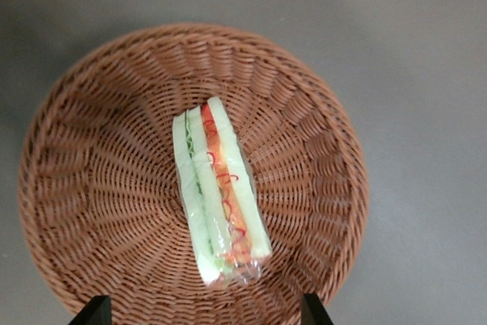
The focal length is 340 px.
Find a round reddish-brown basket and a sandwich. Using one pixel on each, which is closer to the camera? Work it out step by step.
Round reddish-brown basket: pixel (104, 190), depth ≈ 31.6 cm
Sandwich: pixel (220, 194), depth ≈ 23.0 cm
Compare the depths: 23.0 < 31.6
Answer: sandwich
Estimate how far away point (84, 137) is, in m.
0.298
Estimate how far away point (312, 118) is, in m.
0.285
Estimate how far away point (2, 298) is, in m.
0.346
